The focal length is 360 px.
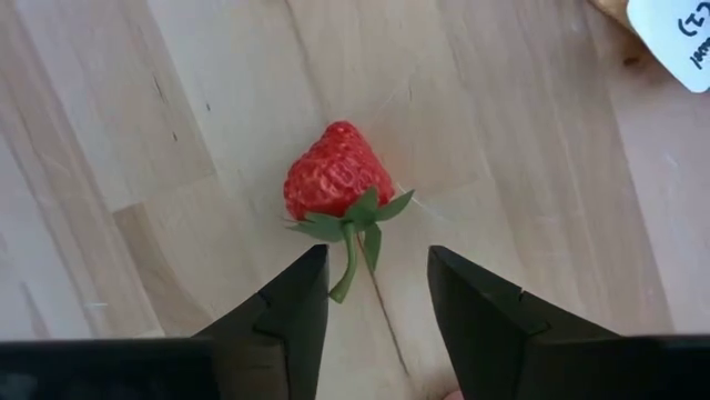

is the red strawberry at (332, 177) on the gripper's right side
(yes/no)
no
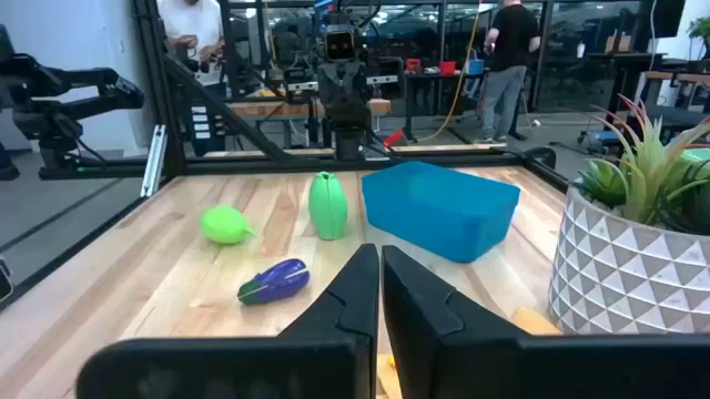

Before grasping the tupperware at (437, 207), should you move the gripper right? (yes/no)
yes
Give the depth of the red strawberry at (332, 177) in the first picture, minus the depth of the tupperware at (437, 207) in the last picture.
-33 cm
